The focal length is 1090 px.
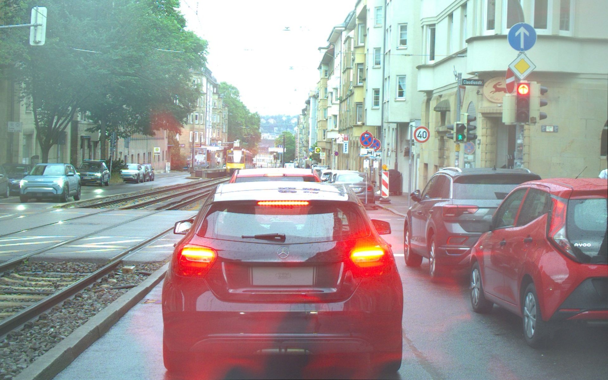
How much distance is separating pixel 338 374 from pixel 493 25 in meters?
28.3

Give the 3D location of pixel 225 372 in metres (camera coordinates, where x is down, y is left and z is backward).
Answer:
(1.37, 0.56, -8.01)

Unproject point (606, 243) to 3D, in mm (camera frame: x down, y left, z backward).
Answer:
(473, -2539, -9047)

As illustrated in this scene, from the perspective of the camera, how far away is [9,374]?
26.3ft

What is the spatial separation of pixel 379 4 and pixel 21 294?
61.2 meters

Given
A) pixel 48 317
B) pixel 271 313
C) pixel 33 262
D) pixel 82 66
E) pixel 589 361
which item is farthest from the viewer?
pixel 82 66

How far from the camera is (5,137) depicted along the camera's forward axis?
63202 mm

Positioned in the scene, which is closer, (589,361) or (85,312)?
(589,361)

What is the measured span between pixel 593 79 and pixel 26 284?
23.6 m

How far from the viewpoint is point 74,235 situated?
2214 centimetres

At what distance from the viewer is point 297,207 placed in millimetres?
7783

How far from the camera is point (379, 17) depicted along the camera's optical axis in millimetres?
72804

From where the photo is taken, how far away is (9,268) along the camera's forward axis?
15.6m

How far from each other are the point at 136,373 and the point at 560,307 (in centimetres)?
356

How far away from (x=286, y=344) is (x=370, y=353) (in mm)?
591

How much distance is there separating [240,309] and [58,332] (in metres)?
2.85

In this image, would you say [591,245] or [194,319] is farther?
[591,245]

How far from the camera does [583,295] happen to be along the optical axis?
895 centimetres

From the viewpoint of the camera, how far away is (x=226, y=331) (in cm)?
751

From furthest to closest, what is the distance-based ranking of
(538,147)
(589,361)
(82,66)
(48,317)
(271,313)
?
(82,66), (538,147), (48,317), (589,361), (271,313)

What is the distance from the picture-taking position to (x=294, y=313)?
24.7ft

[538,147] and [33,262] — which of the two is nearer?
[33,262]

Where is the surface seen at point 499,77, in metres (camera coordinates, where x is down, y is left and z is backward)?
(-3.49, -6.41, -35.14)
